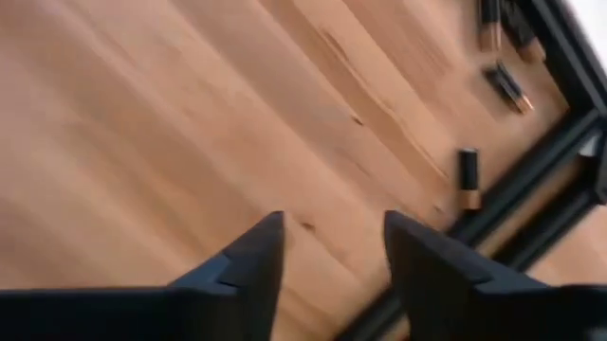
- the small coppery cylindrical battery at (469, 152) lateral offset from jaws (cm; positive means right): +11.6
- sideways offset of the black metal frame rail at (572, 62) from fingertips (cm; count right as positive): +18.8
- wrist-cam vertical offset from the tool axis to the black metal frame rail at (572, 62) (cm; positive means up): +5.1
- TCP to the black metal frame rail at (572, 62) along tool axis (cm): 15.0
- forward gap from the fingertips along the gripper's axis to the small coppery cylindrical battery at (469, 152) (cm): 13.8
